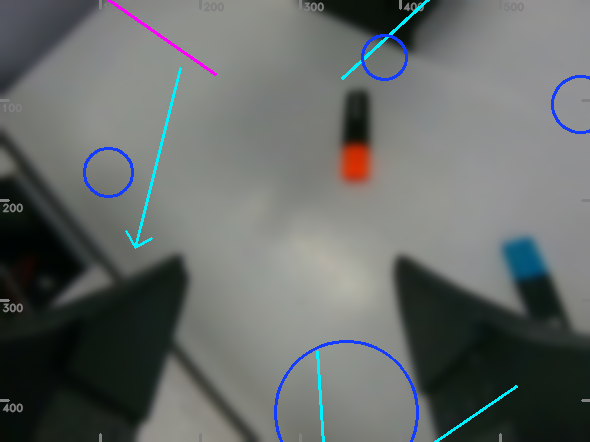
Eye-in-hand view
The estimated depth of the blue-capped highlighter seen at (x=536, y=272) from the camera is 12 inches.
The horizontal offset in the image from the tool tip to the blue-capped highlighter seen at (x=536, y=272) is 8 inches to the right.
